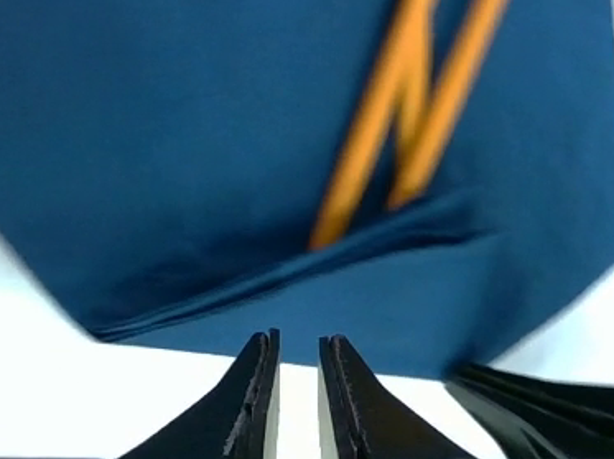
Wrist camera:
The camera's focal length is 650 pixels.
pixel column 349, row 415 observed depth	94 mm
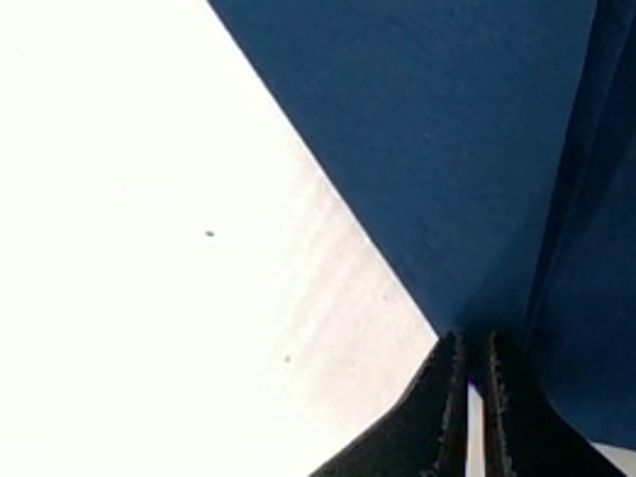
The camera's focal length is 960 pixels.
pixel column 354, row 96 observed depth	146 mm
